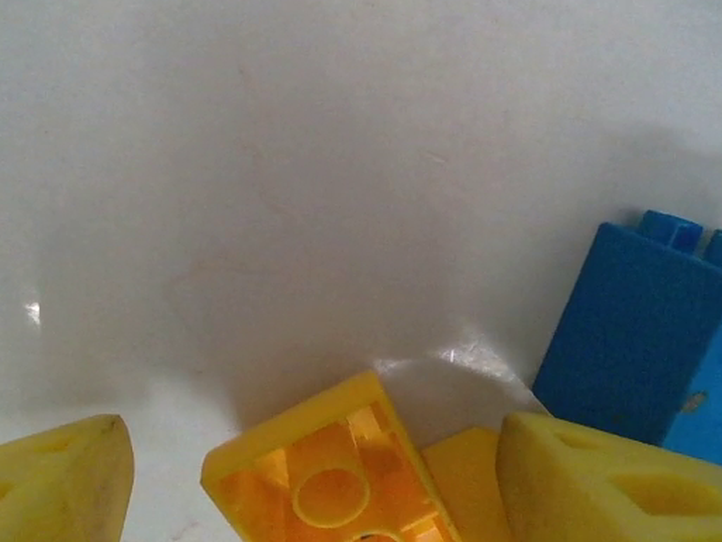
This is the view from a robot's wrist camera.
[request] Suppose a camera move to centre the blue brick at pixel <649, 337> is too large. Which side of centre will the blue brick at pixel <649, 337> end up on, left or right?
[reply] left
[request] If the blue brick at pixel <649, 337> should be pushed toward the upturned yellow brick at pixel <331, 527>, do the fingers go on its right or left side in the camera image?
[reply] right
